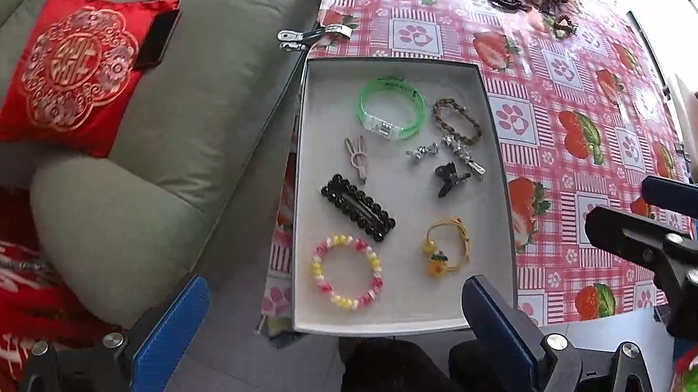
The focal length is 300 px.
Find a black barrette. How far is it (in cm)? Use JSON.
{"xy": [345, 195], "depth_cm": 30.1}
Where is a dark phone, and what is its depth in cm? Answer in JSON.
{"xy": [154, 46], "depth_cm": 51.5}
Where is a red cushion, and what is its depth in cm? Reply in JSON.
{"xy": [80, 104], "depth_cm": 43.6}
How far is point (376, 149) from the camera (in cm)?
32.0
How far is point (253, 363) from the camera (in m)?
0.76
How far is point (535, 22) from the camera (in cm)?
38.8
